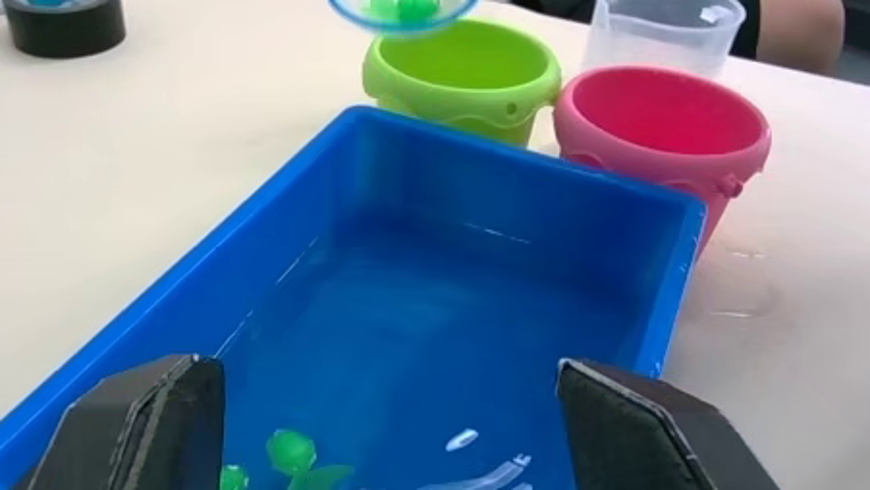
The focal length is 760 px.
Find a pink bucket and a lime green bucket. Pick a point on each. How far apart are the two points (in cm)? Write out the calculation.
Pink bucket: pixel (672, 128), depth ≈ 41.2 cm
Lime green bucket: pixel (462, 93), depth ≈ 40.1 cm
Difference across the image ≈ 11.7 cm
Depth difference = 41.2 − 40.1 = 1.1 cm
Straight-line distance = √(difference across the image² + depth difference²) = √(11.7² + 1.1²) = 11.8 cm
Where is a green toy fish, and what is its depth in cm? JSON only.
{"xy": [290, 450], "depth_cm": 28.6}
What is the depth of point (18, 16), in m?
0.571
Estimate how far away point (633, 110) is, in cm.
41.1
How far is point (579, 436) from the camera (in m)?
0.096
